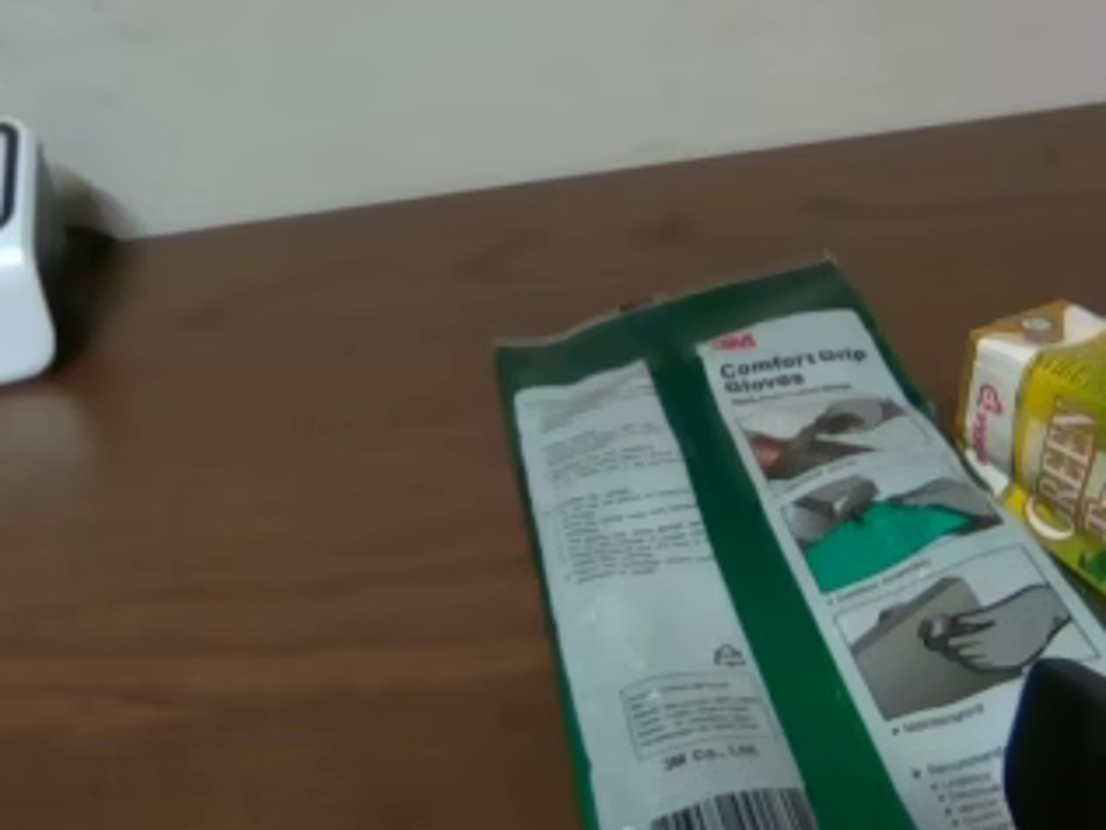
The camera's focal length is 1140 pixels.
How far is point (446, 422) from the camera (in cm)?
43.5
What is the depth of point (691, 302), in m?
0.448
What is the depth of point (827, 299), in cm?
42.9
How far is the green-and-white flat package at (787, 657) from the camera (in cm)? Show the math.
Real size ≈ 13.0 cm
Edge pixels: (564, 699), (1087, 602)
Size in pixels = √((1087 - 564)² + (699 - 602)²) = 532 px
Distance from the camera = focal length · real size / size in pixels = 1140 · 13.0 / 532 = 27.9 cm
